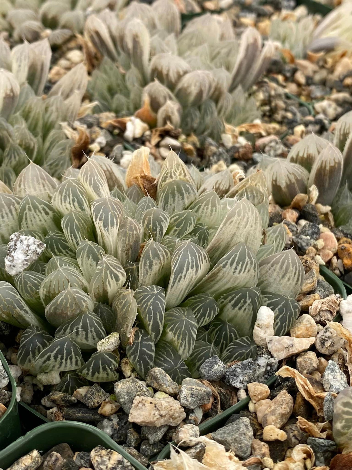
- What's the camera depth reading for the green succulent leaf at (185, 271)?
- 0.222 m
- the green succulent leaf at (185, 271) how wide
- 0.009 m
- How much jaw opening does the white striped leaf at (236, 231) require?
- 0.013 m
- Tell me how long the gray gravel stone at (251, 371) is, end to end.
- 0.016 m
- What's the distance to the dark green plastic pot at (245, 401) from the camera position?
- 0.218 m
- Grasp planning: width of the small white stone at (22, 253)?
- 0.009 m
